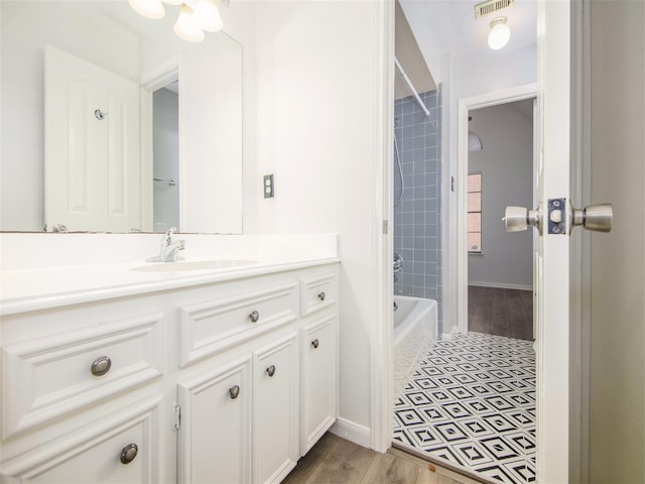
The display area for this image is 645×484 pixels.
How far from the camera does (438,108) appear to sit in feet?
8.63

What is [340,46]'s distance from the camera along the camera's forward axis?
138 centimetres

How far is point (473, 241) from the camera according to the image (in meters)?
5.12

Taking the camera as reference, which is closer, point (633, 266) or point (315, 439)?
point (633, 266)

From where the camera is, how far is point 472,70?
273 centimetres

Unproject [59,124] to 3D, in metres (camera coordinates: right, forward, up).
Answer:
(-0.87, 0.97, 0.39)

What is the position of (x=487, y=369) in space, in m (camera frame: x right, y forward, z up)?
(1.14, 2.03, -0.88)

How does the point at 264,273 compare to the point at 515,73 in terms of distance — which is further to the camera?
the point at 515,73

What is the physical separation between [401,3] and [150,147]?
1.77 m

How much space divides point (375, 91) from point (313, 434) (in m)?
1.46

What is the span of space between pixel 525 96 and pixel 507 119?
266cm

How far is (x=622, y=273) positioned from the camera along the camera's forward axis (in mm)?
615

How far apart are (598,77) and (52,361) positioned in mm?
1285

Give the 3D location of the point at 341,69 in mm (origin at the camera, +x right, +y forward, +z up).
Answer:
(87, 1372, 805)

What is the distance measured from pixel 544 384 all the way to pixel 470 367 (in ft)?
6.05

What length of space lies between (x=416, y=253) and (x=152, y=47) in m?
2.36

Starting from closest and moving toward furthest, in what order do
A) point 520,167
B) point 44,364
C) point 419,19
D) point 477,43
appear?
1. point 44,364
2. point 419,19
3. point 477,43
4. point 520,167

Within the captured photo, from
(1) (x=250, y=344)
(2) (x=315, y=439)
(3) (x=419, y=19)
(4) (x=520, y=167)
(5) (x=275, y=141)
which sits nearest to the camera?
(1) (x=250, y=344)

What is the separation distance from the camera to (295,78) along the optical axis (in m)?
1.52

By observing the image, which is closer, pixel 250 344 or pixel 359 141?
pixel 250 344

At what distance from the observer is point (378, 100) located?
128 cm

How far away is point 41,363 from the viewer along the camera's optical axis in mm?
507

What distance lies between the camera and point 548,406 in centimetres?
46
